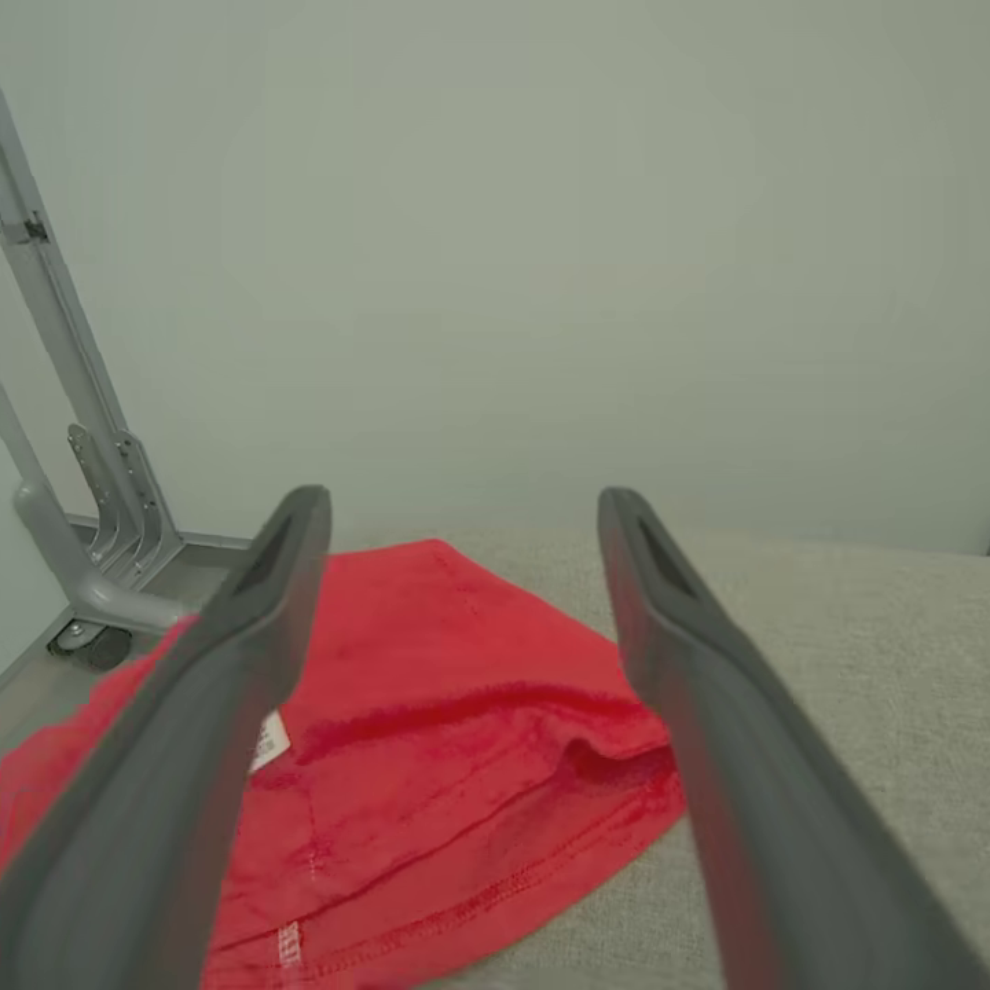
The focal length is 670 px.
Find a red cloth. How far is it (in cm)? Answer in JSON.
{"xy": [469, 788], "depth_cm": 23.6}
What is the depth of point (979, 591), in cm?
32.8
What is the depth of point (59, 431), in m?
0.833
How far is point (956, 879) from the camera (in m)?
0.215
